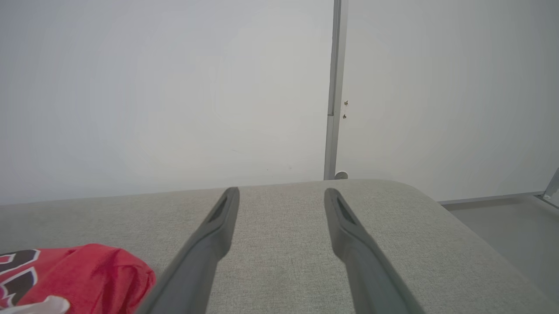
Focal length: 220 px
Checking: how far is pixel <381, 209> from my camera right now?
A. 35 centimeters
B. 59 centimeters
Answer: A
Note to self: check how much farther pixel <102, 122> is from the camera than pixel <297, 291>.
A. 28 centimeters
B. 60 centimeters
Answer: A
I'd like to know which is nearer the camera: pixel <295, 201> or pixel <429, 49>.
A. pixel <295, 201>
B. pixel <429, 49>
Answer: A
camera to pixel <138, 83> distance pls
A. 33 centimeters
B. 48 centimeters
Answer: B
